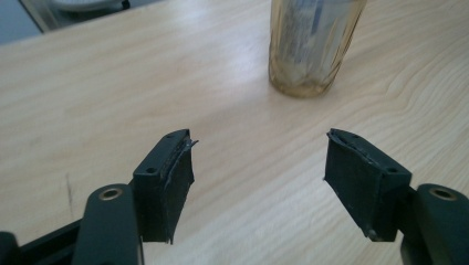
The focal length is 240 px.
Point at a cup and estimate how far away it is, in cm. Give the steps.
Pixel: (312, 48)
Edge pixels: (269, 49), (347, 49)
Apparent size = 347 − 269 = 78 px
True size ≈ 7.3 cm
Depth = focal length × true size ÷ apparent size = 240 × 7.3 ÷ 78 = 22.5 cm
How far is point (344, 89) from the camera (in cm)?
25.9
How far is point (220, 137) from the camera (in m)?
0.223
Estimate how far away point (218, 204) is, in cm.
18.4
